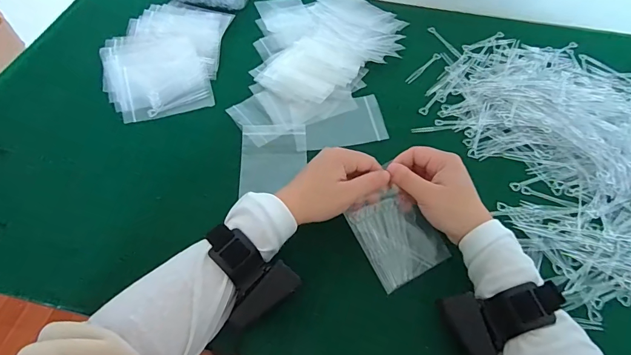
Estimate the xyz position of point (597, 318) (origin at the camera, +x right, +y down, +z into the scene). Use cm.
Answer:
(27.5, 13.8, 37.0)

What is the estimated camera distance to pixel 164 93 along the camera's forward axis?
1.701 feet

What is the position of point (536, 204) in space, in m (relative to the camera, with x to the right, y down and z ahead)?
(0.257, 0.031, 0.441)

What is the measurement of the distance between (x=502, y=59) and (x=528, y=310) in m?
0.401

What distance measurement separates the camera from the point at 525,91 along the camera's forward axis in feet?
1.713

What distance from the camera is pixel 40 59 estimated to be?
58.9 cm

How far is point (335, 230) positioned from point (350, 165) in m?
0.080

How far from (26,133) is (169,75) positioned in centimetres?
23.6

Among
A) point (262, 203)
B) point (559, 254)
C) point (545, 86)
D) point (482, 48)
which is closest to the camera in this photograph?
point (262, 203)

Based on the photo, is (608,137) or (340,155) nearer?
(340,155)

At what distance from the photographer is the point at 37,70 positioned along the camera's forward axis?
0.584 meters

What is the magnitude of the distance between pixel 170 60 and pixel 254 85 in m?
0.122

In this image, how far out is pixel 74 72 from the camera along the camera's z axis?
63.8 centimetres

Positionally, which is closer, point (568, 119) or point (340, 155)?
point (340, 155)

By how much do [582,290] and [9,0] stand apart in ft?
4.104

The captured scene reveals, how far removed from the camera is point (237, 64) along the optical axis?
0.562m

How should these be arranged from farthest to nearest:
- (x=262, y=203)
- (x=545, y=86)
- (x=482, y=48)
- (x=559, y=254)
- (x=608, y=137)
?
(x=482, y=48) → (x=545, y=86) → (x=608, y=137) → (x=559, y=254) → (x=262, y=203)

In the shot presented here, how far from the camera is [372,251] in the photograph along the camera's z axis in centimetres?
39.5

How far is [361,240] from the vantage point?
15.68 inches

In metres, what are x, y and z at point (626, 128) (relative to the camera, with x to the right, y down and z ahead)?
(0.391, -0.061, 0.476)

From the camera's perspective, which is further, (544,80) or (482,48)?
(482,48)

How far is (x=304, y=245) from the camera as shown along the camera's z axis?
0.418 meters

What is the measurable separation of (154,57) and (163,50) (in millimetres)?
18
